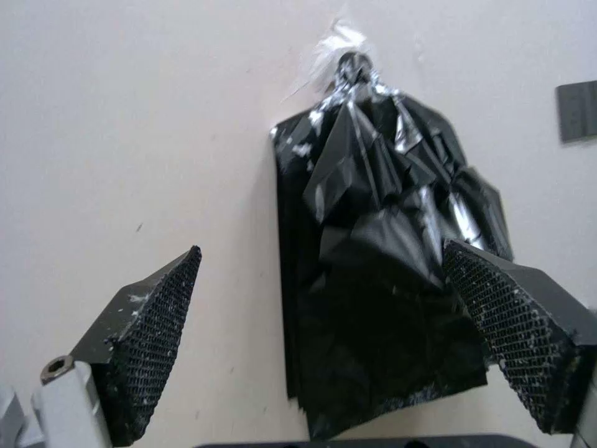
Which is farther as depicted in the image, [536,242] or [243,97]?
[536,242]

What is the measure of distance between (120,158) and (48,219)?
0.116m

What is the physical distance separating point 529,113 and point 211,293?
65.2cm

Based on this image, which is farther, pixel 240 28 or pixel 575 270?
pixel 575 270

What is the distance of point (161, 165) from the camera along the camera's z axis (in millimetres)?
452

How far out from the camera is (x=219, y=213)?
48.0cm

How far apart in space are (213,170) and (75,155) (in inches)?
7.34

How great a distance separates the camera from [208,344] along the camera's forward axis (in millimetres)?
482

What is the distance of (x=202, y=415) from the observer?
0.480 meters

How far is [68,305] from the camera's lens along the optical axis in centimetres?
43.2

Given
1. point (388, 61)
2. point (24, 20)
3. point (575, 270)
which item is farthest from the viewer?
point (575, 270)

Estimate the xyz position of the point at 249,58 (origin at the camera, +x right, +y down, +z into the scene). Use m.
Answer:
(-0.075, -0.197, 0.467)

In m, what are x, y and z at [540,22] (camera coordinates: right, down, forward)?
(0.470, -0.300, 0.583)

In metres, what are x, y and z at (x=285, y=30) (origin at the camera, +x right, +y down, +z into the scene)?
(-0.020, -0.231, 0.470)

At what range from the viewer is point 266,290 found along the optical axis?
50.2cm

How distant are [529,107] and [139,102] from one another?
701 mm

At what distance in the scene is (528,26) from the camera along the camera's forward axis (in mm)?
577

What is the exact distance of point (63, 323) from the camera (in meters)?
0.431

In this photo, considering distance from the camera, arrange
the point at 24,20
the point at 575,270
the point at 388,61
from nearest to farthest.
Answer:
the point at 24,20 → the point at 388,61 → the point at 575,270

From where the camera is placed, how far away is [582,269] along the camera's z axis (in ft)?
2.041

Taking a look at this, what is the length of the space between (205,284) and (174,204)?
4.12 inches

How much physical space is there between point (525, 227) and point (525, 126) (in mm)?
149
